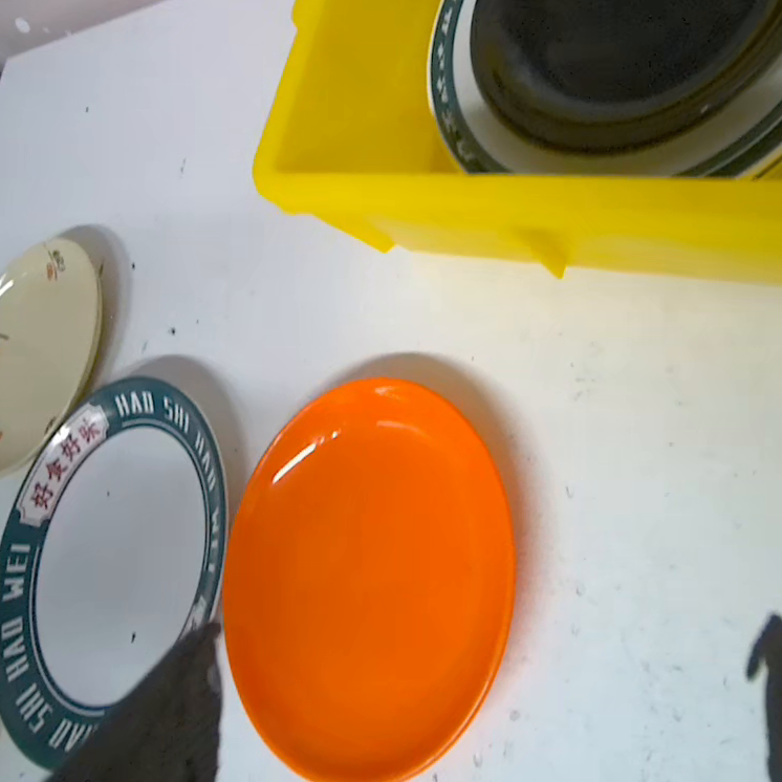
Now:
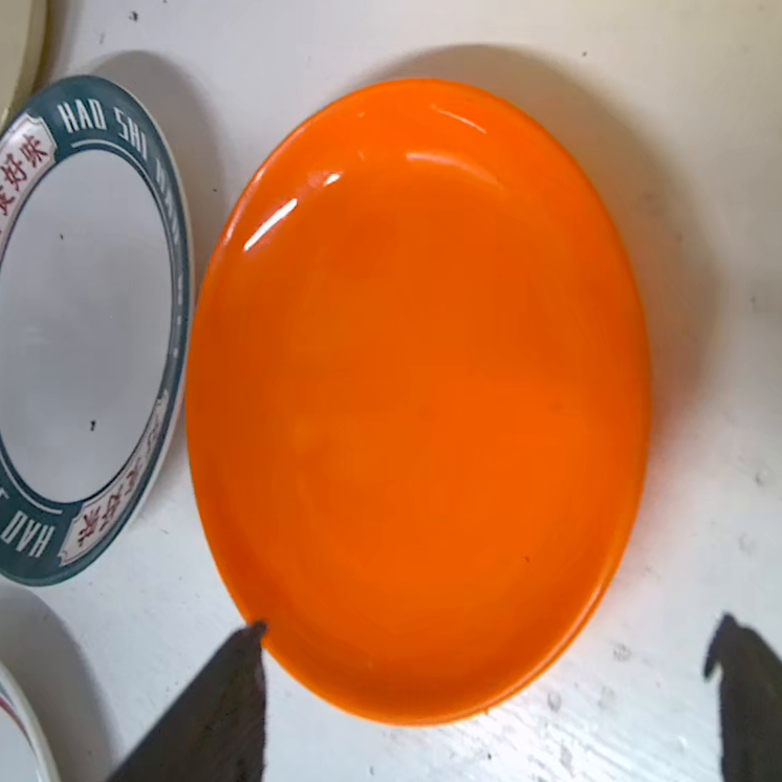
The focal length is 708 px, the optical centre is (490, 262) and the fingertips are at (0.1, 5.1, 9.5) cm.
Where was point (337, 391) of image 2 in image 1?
[327, 571]
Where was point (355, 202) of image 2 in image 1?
[342, 451]
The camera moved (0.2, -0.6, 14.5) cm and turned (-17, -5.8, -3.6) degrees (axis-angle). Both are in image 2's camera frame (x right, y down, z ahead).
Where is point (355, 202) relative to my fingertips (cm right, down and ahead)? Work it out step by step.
Match in image 1: (342, 451)
Lens distortion: small
Corrected for the turn = (342, 451) rotated by (17, 5.8, 3.6) degrees = (415, 228)
Parallax in x = 415 - 355 = 60 px
Pixels from centre = 415 - 490 = -75 px
Depth = (focal length × move right - pixels from centre × move ahead) / parallax = (708 × 0.2 - (-75) × 14.5) / 60 = (141.6 - (-1087.5)) / 60 = 1229.1 / 60 = 20.5 cm
Right of the camera = (x - centre x) × depth / focal length = (355 - 490) × 20.5 / 708 = -3.9 cm
Down from the camera = (y - centre y) × depth / focal length = (202 - 262) × 20.5 / 708 = -1.7 cm
Offset = (right, down, depth) - fingertips = (-3.9, -1.7, 20.5) - (0.1, 5.1, 9.5) = (-4.0, -6.8, 11.0) cm
Between the fingers? no
